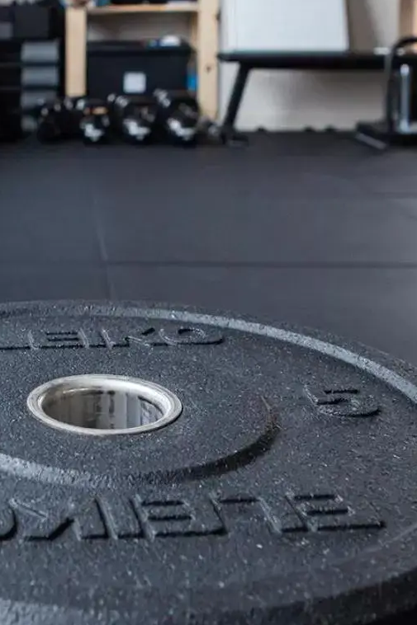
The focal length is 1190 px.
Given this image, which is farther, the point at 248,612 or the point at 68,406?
the point at 68,406

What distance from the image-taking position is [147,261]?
2.85 m

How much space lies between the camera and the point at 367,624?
457 millimetres

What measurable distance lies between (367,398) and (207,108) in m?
6.56

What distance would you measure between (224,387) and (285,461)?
96 mm

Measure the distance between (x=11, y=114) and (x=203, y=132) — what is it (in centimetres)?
113

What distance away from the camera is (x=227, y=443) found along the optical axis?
63 cm

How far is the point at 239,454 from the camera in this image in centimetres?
62

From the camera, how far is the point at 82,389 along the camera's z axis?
28.1 inches

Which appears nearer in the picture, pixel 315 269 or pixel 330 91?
pixel 315 269

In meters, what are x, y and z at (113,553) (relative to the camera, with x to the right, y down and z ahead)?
(-0.04, 0.11, 0.52)

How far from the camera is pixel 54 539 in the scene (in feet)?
1.74

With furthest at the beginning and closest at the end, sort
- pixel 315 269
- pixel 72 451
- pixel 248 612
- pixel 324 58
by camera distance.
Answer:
1. pixel 324 58
2. pixel 315 269
3. pixel 72 451
4. pixel 248 612

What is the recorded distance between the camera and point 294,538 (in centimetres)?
54

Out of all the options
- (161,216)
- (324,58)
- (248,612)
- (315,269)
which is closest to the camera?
(248,612)

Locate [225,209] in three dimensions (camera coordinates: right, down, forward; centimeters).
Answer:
(5, -33, 382)

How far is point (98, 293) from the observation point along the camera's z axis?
2.45 m

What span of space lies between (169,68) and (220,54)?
57cm

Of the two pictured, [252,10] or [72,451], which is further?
[252,10]

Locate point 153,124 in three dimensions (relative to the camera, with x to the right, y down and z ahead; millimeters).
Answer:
(-284, -965, 6109)

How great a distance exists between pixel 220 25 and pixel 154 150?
1.56 metres

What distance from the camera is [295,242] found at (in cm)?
319

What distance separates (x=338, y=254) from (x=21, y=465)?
2.46m
